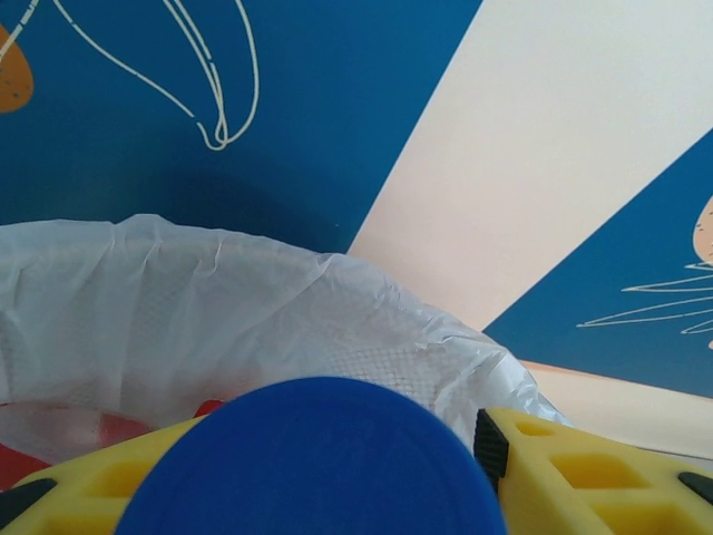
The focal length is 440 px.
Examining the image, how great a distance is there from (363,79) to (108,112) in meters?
0.113

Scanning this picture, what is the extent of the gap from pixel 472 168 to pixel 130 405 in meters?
0.181

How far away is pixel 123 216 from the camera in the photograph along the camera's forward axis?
239mm

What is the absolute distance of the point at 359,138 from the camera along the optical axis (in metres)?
0.199

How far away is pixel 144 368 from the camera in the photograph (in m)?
0.161

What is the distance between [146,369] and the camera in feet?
0.531

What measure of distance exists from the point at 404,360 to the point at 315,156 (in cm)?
10.7

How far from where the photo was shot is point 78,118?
193 millimetres

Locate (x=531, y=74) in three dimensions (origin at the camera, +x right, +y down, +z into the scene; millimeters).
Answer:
(70, -77, 174)

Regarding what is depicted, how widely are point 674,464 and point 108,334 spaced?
150mm

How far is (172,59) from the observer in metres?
0.172

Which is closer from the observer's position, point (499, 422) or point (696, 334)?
point (499, 422)

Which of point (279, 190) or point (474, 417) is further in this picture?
point (279, 190)

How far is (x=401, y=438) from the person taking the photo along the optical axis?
61mm

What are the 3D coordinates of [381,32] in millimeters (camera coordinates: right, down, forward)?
(9, -87, 163)

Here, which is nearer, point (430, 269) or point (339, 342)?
point (339, 342)

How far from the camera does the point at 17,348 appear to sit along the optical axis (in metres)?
0.127
